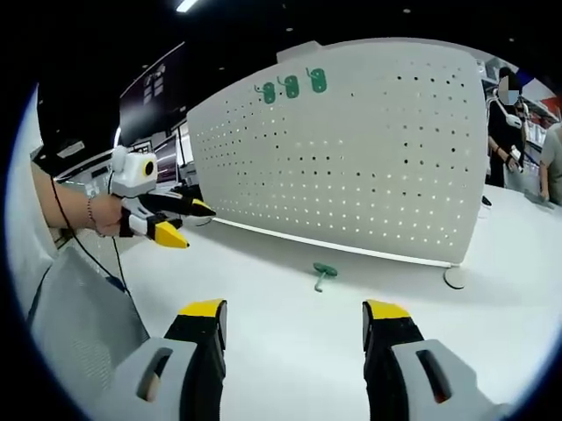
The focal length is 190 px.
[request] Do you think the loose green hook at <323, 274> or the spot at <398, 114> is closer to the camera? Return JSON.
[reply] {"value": "spot at <398, 114>"}
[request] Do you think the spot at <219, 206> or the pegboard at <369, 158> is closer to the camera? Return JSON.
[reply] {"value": "pegboard at <369, 158>"}
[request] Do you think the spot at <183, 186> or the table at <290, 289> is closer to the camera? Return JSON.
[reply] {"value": "table at <290, 289>"}
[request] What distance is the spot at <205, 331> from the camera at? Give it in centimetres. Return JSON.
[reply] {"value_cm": 6.7}
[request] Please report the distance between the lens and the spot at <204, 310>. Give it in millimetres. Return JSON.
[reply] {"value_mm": 83}
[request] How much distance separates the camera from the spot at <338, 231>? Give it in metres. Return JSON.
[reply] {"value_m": 0.348}
